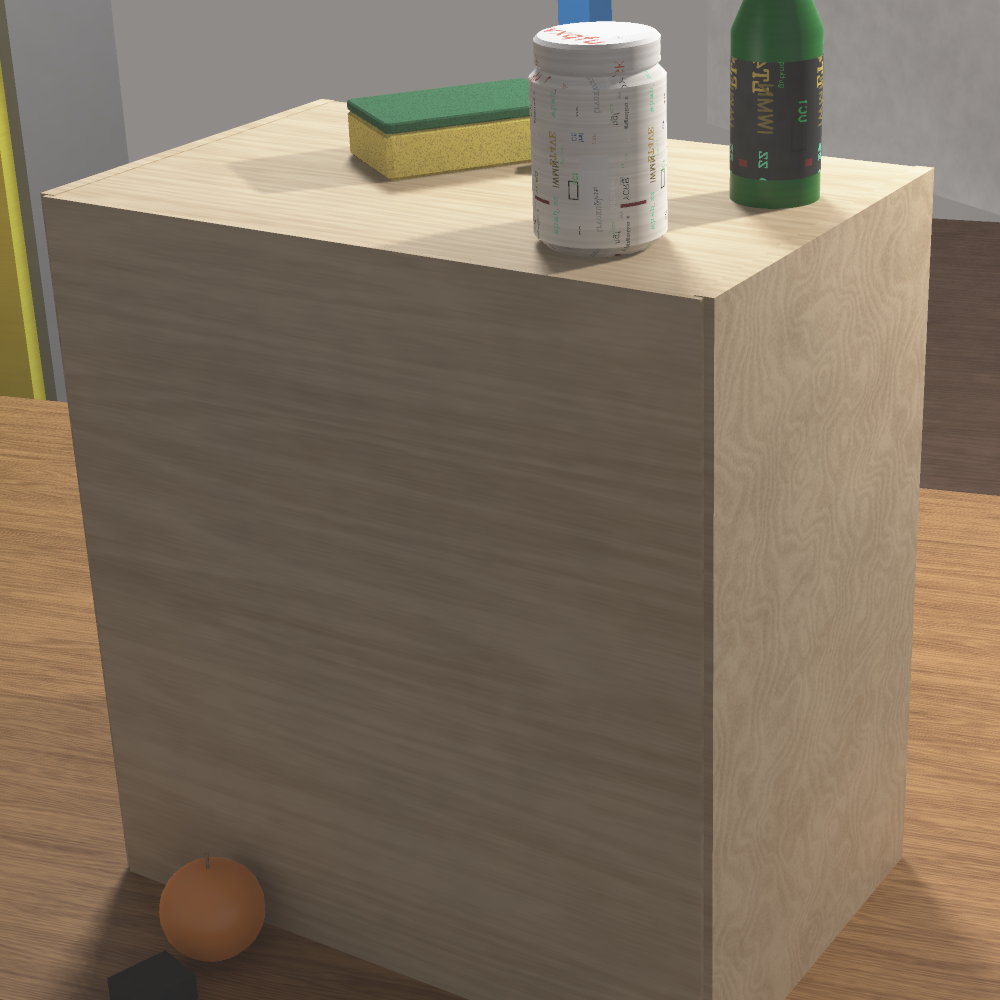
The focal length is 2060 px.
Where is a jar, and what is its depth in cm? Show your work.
Pixel: (598, 138)
Edge pixels: (598, 22), (598, 256)
Size in the image = 256 − 22 = 234 px
Physical size ≈ 11.3 cm
Depth = focal length × physical size / size in the image = 2060 × 11.3 / 234 = 99.5 cm
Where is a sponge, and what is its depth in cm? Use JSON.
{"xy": [442, 129], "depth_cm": 115.1}
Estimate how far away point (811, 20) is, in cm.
104.0
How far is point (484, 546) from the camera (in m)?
1.062
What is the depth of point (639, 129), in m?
0.978
